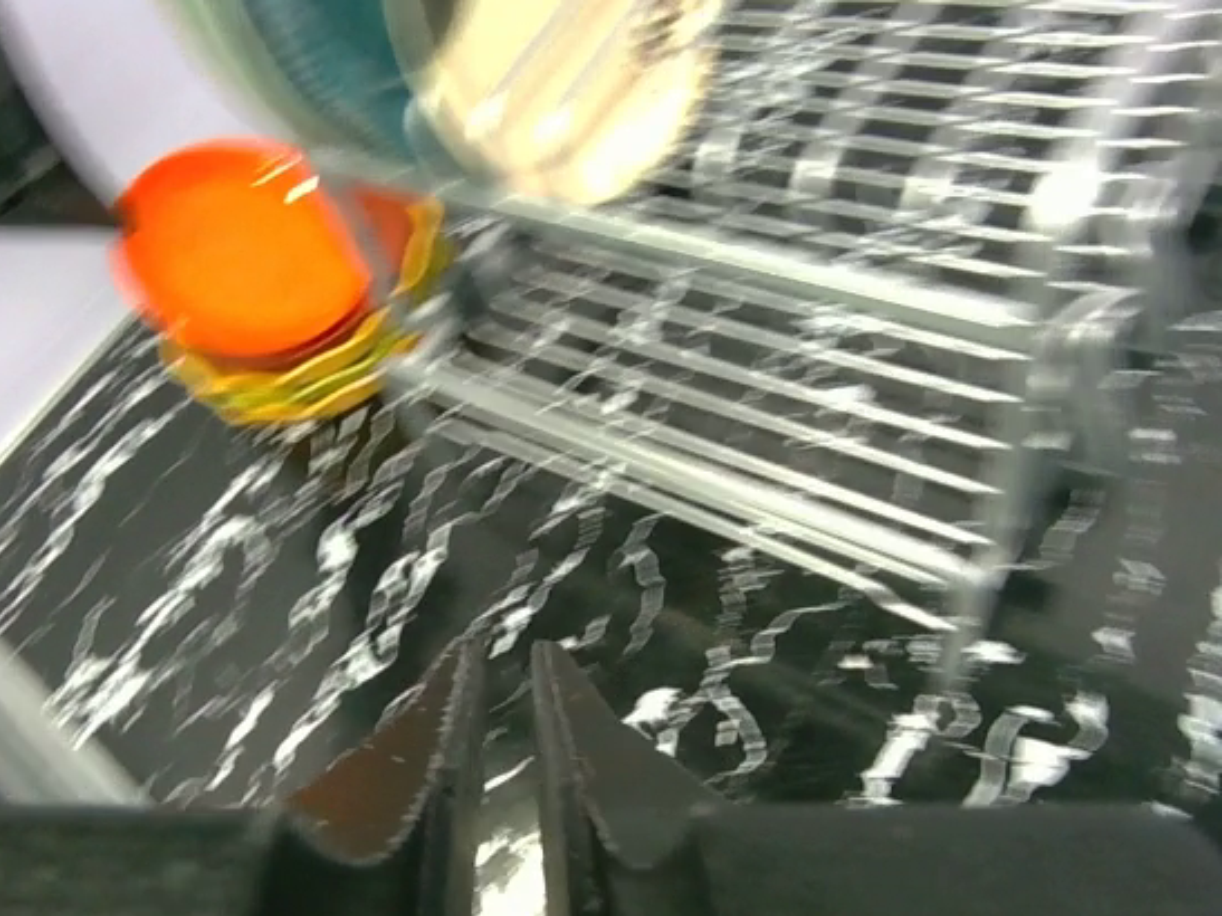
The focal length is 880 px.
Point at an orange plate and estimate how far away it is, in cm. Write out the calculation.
Position in the image: (235, 255)
Endpoints: (182, 149), (282, 351)
Apparent size = √((282 − 182)² + (351 − 149)²) = 225 px
Real size ≈ 13.4 cm
Distance = focal length × real size / apparent size = 880 × 13.4 / 225 = 52.4 cm
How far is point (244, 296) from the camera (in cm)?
53.6
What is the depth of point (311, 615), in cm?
50.2
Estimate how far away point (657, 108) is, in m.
0.351
